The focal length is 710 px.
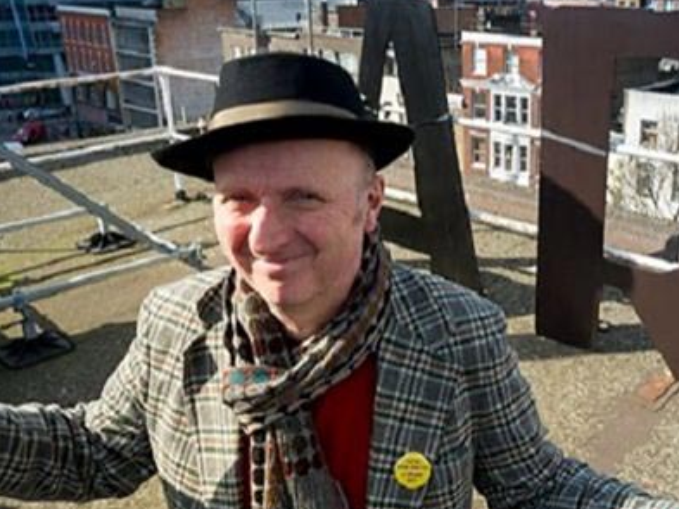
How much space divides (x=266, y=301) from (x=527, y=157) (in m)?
26.4

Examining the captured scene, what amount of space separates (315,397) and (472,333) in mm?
419

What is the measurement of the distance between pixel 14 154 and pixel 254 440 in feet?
12.7

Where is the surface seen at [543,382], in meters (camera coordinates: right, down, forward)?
(1.22, 0.76, 4.13)

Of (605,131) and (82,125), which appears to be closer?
(605,131)

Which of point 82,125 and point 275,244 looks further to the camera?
point 82,125

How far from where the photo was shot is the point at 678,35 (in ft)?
11.5

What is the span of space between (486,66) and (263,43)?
11.6 metres

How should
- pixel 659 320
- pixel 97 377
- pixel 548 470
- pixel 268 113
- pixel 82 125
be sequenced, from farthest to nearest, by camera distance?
pixel 82 125
pixel 97 377
pixel 659 320
pixel 548 470
pixel 268 113

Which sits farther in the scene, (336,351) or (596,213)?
(596,213)

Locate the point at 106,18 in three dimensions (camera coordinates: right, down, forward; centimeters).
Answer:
(-1298, -1378, 4353)

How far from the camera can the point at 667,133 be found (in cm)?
2390

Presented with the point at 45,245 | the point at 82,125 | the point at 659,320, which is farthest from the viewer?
the point at 82,125

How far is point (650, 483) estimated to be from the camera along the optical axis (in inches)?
128

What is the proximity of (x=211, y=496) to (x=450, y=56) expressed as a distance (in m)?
37.7

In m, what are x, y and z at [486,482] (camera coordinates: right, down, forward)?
(0.39, 0.60, 1.88)

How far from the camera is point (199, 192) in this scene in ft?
25.0

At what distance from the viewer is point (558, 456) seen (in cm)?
185

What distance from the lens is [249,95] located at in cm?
159

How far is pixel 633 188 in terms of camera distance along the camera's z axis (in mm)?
23791

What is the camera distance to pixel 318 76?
5.29ft

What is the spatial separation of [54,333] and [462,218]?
2.75 meters

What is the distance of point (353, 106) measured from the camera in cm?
165
